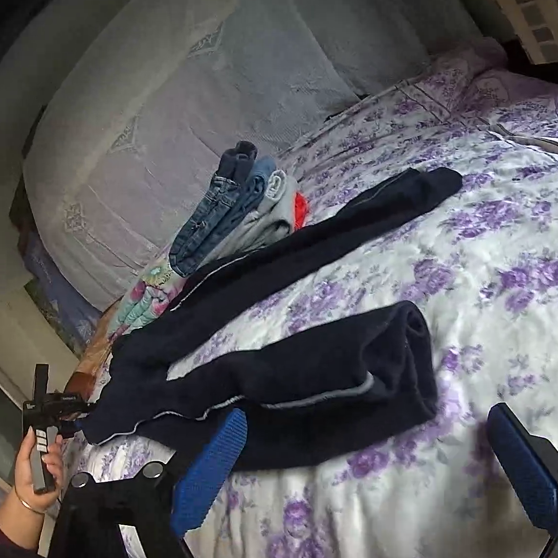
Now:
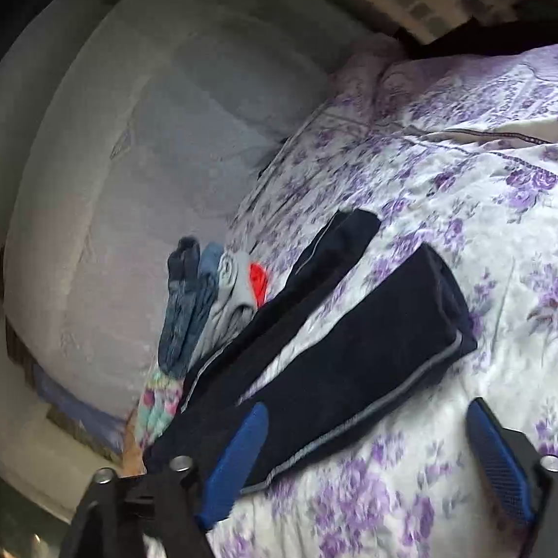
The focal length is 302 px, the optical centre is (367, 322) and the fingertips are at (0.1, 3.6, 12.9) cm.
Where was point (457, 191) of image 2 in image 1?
[545, 183]
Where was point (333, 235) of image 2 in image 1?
[410, 183]
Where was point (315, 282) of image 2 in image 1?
[374, 218]
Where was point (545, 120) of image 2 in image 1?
out of view
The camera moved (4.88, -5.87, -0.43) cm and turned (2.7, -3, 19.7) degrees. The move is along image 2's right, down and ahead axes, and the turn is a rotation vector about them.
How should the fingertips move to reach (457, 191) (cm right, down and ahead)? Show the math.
In image 1: (545, 183)
Lens distortion: too large to triangulate
Depth ~ 21.9 cm
Right of the camera ~ 7.2 cm
Down from the camera ~ -10.6 cm
From the fingertips = (right, down, depth) - fingertips = (7.2, -10.6, 21.9) - (0.1, 3.6, 12.9) = (7.1, -14.2, 9.0) cm
Between the fingers? no
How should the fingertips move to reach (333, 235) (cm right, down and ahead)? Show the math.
In image 1: (410, 183)
Lens distortion: too large to triangulate
Depth ~ 32.6 cm
Right of the camera ~ -3.8 cm
Down from the camera ~ -9.7 cm
From the fingertips = (right, down, depth) - fingertips = (-3.8, -9.7, 32.6) - (0.1, 3.6, 12.9) = (-3.9, -13.3, 19.7) cm
Between the fingers? no
